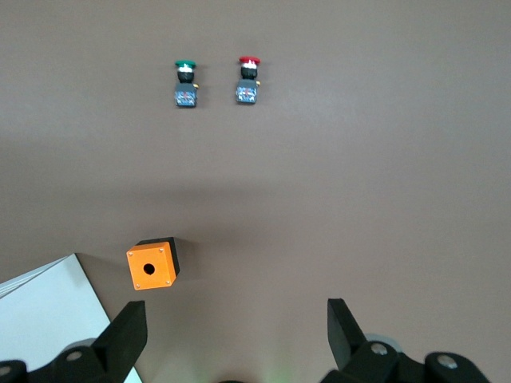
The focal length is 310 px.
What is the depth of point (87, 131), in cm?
60.2
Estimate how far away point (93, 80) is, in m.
0.585
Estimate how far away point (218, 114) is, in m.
0.589
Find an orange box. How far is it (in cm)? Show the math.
Location: (153, 262)
Edge pixels: (130, 268), (178, 259)
Apparent span = sqrt((178 - 130)^2 + (268 - 259)^2) = 49 px
Physical span: about 9.0 cm
Distance from the camera = focal length * physical span / apparent span = 310 * 9.0 / 49 = 56.9 cm
